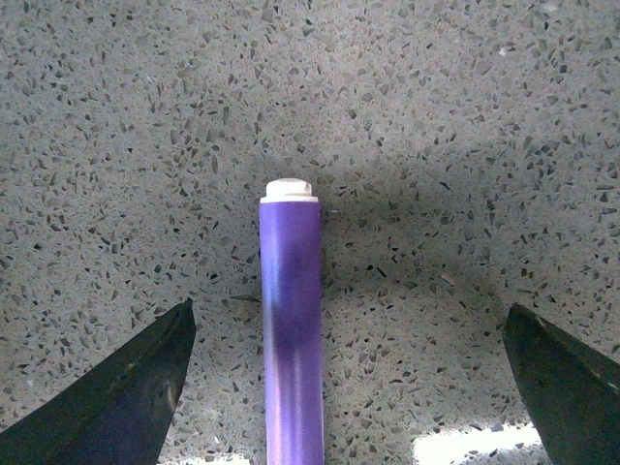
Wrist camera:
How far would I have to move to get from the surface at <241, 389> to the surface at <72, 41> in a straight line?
around 11.0 cm

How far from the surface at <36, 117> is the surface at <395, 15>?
around 10.5 cm

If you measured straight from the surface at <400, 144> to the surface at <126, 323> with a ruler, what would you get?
around 9.1 cm

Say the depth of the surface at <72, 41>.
around 10.8 cm

